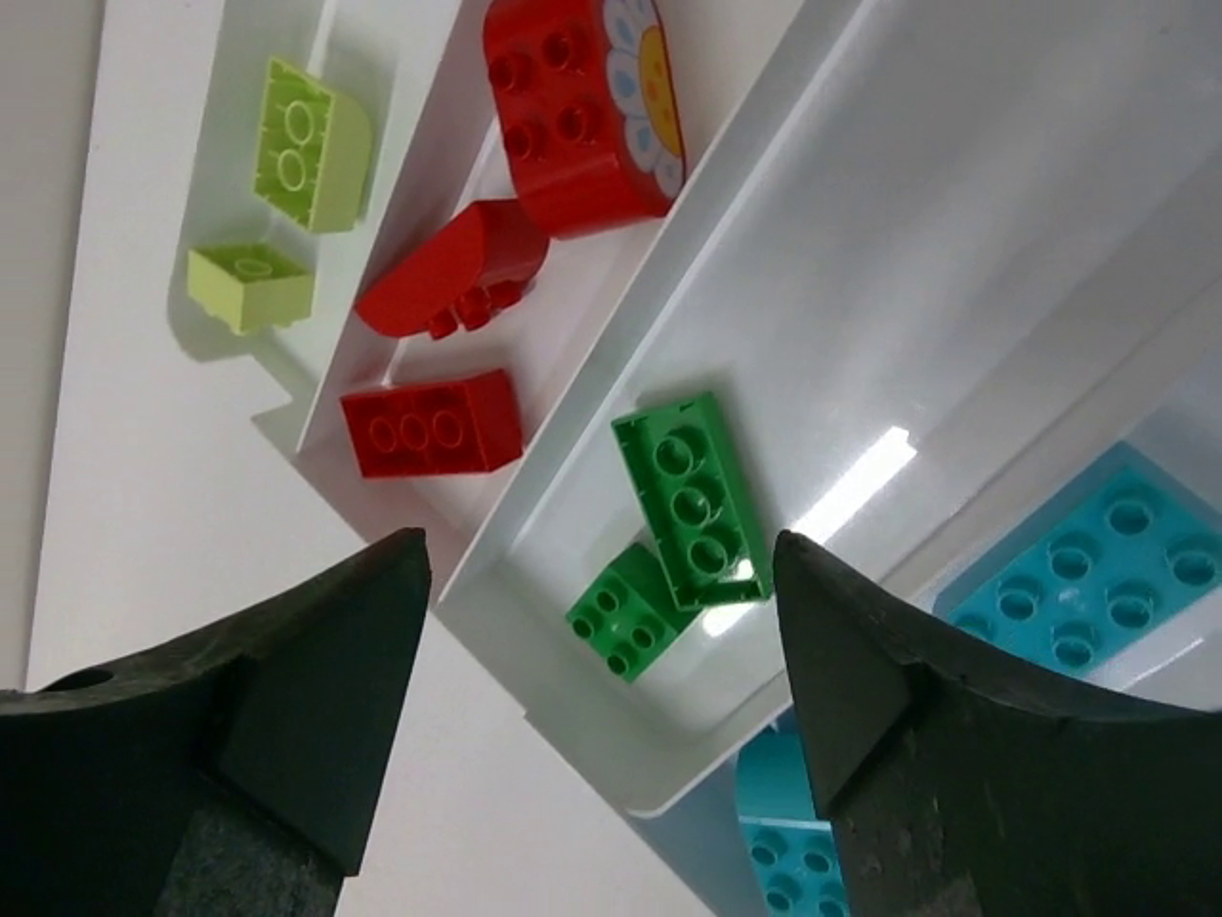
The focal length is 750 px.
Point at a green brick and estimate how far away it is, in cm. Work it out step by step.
Pixel: (676, 447)
Opposite edges: (662, 407), (732, 603)
Size in the image = √((732 − 662)² + (603 − 407)²) = 208 px
Physical size ≈ 6.3 cm
Depth = focal length × physical size / size in the image = 750 × 6.3 / 208 = 22.7 cm
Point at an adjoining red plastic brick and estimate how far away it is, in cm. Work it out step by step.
Pixel: (440, 428)
Opposite edges: (426, 385), (441, 474)
Size in the image = √((441 − 426)² + (474 − 385)²) = 90 px
Physical size ≈ 3.1 cm
Depth = focal length × physical size / size in the image = 750 × 3.1 / 90 = 25.8 cm
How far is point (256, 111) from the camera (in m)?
0.257
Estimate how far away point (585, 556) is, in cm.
26.7
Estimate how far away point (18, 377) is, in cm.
40.1
